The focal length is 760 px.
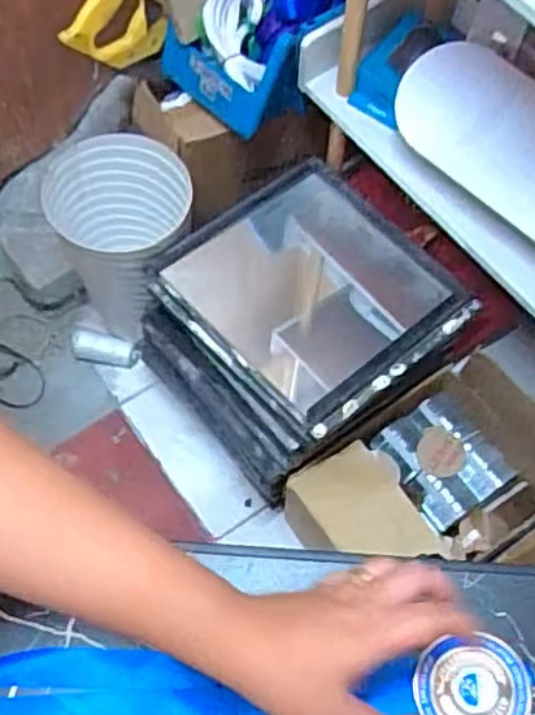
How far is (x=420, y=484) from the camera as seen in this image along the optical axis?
118.7 centimetres

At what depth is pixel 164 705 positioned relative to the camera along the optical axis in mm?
458

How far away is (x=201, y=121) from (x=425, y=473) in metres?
0.65

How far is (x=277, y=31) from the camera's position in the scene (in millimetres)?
1231

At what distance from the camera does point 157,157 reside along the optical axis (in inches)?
47.77

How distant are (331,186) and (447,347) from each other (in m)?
0.32

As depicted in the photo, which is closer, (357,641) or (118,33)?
(357,641)

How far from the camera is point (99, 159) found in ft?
4.10

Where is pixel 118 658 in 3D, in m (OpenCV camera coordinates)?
(-0.096, 0.195, 0.471)

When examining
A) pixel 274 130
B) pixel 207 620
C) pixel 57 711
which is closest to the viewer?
pixel 207 620

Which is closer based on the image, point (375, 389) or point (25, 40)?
point (375, 389)

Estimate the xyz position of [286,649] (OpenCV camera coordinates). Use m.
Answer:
(0.010, 0.151, 0.373)

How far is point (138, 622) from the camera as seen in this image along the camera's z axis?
1.208 feet

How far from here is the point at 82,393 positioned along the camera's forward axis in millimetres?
1388

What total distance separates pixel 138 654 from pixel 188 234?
0.75 meters

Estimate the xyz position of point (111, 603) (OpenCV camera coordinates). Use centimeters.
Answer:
(-7.7, 12.3, 36.5)

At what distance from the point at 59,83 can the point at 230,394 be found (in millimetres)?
637

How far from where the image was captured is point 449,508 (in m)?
1.18

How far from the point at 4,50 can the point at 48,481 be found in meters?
1.07

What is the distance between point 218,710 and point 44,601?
159 mm

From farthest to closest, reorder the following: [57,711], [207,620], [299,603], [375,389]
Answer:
[375,389] → [57,711] → [299,603] → [207,620]

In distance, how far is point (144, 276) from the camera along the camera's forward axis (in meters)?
1.16

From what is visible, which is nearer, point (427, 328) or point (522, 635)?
point (522, 635)
